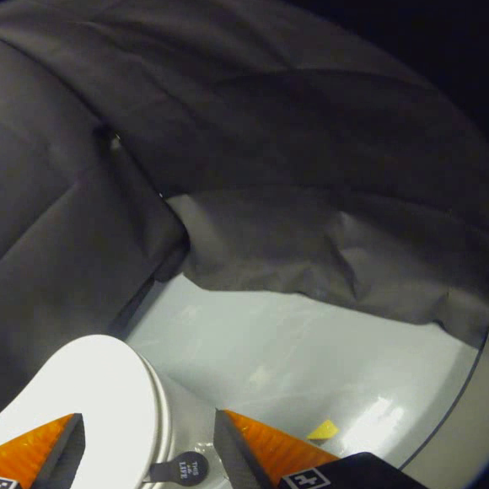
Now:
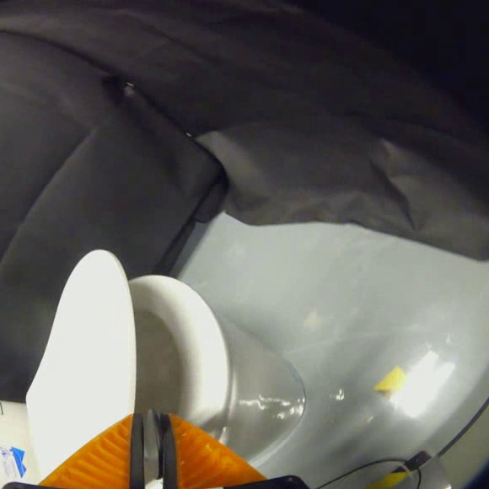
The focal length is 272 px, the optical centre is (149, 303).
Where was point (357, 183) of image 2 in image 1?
[311, 255]
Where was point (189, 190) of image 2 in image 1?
[152, 250]
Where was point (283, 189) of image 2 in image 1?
[240, 257]
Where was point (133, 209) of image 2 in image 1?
[98, 264]
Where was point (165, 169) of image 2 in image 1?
[133, 229]
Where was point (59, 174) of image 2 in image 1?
[36, 223]
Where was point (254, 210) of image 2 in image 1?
[209, 275]
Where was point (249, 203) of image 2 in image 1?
[205, 268]
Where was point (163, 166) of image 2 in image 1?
[132, 225]
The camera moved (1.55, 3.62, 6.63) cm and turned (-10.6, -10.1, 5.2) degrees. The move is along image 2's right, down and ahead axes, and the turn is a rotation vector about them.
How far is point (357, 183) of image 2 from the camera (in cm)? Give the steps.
Match in image 1: (311, 255)
Lens distortion: too large to triangulate
Estimated depth ≈ 46.4 cm
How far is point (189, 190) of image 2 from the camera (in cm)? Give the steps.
Match in image 1: (152, 250)
Lens distortion: too large to triangulate
Estimated depth ≈ 90.9 cm
